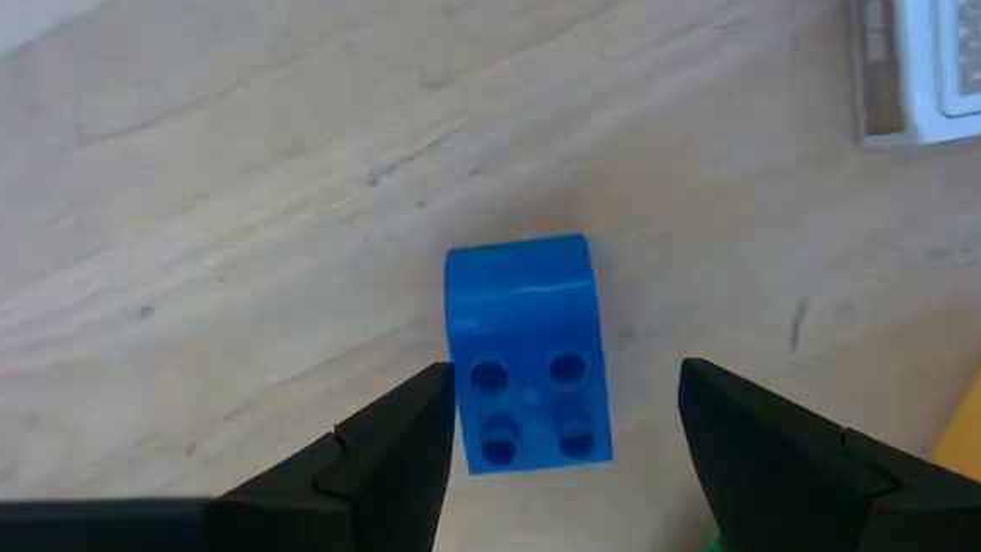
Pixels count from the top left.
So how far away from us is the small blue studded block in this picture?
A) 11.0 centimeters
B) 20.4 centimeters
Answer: A)
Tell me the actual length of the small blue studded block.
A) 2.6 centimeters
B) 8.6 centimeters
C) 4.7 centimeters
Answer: C)
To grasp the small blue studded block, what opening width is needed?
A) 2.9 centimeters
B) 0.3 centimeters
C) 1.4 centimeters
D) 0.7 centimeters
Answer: A)
